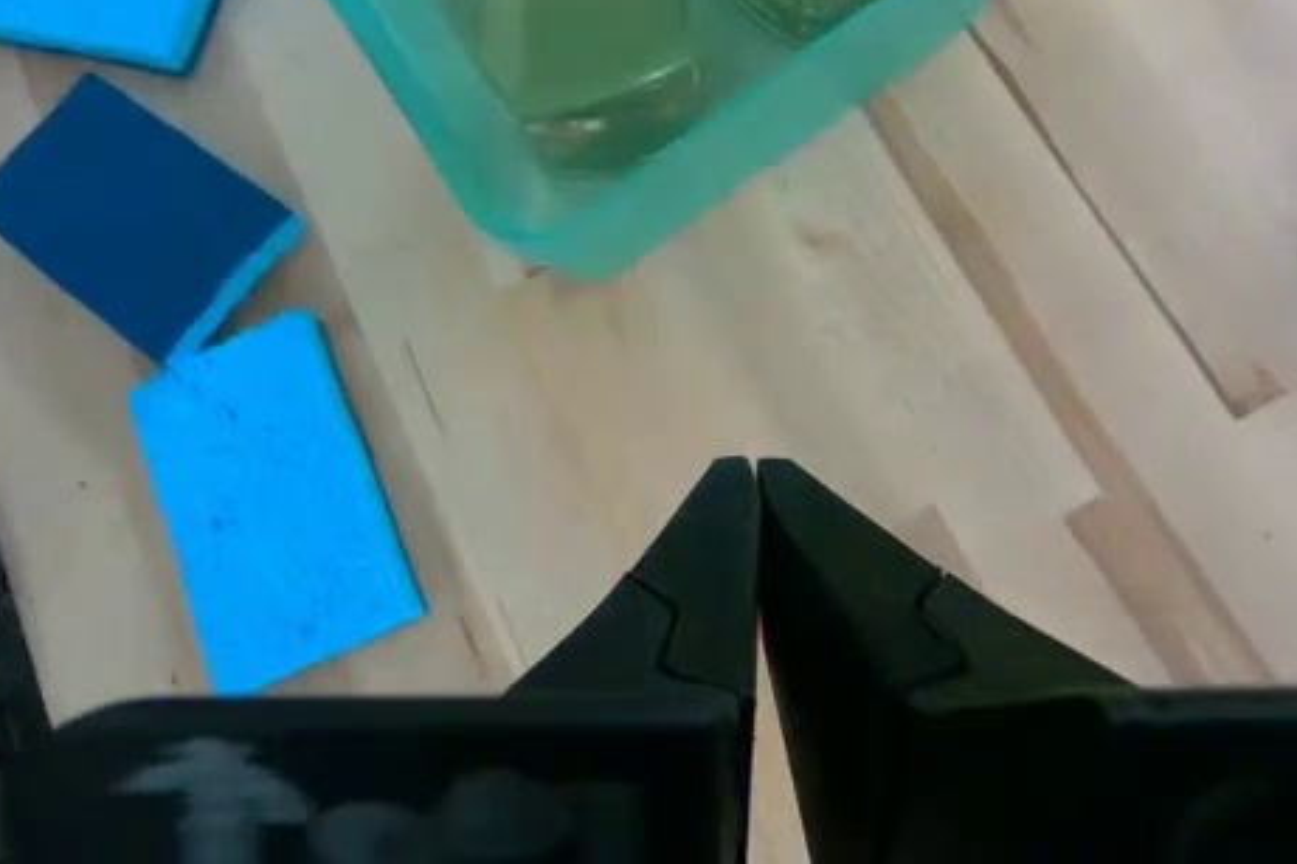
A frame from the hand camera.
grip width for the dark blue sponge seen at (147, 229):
6 centimeters
